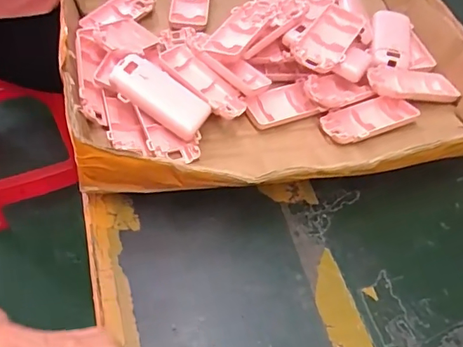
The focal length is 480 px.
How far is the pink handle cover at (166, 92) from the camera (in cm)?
43.9
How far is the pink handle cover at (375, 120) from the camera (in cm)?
47.8
